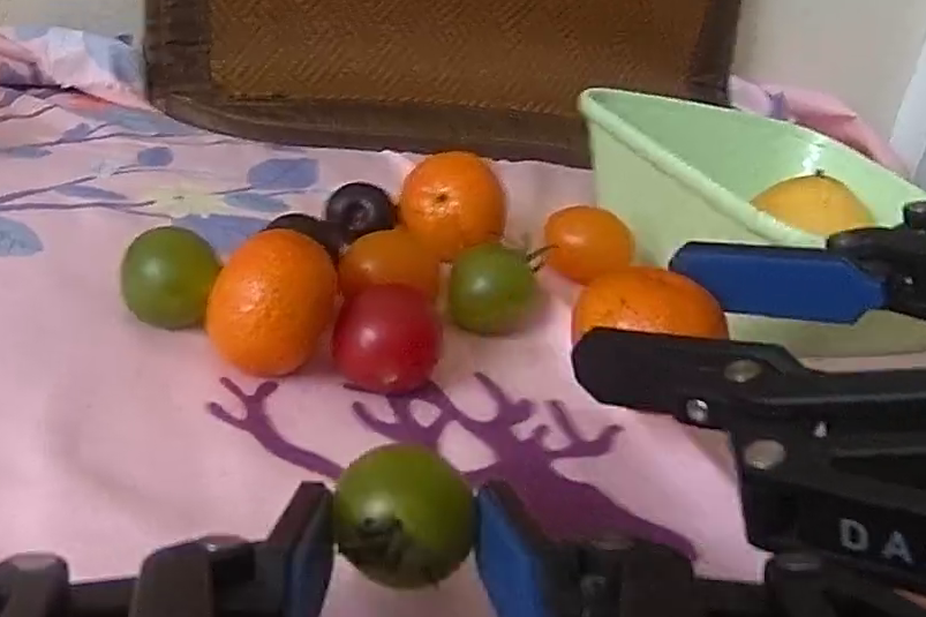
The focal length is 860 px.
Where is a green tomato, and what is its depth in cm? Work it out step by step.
Location: (405, 517)
Endpoints: (350, 464), (455, 568)
Size in pixels = sqrt((455 - 350)^2 + (568 - 464)^2) = 148 px
Physical size ≈ 2.6 cm
Depth = focal length * physical size / size in pixels = 860 * 2.6 / 148 = 15.1 cm
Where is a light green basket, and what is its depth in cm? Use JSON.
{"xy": [680, 168], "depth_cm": 30.3}
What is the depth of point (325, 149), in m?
0.415
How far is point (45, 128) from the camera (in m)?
0.367
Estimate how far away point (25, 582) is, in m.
0.088
